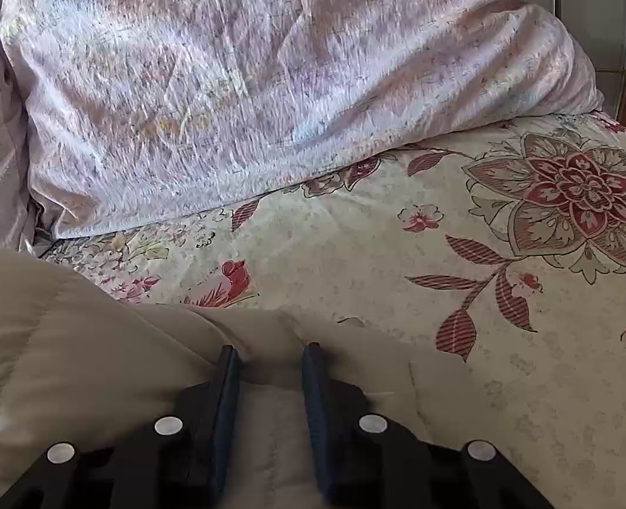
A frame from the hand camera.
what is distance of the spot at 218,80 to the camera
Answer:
Around 22.5 cm.
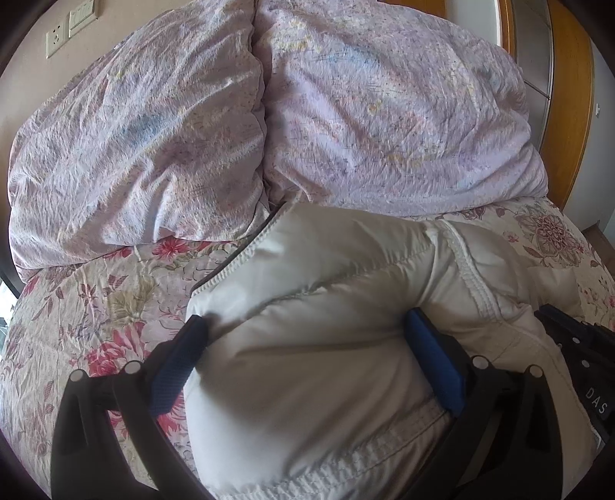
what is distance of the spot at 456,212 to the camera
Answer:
Around 26.7 cm.
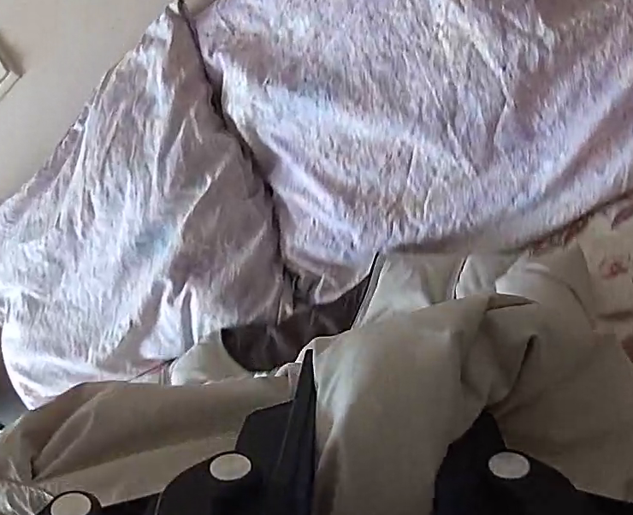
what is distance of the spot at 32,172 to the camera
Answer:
Around 77.1 cm.
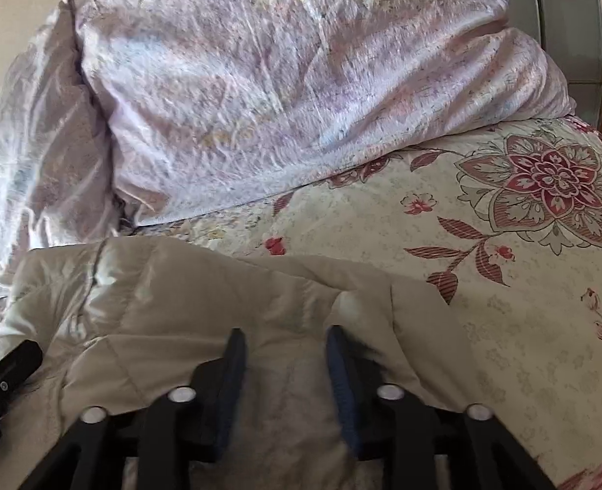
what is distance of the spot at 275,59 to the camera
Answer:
Around 22.5 cm.
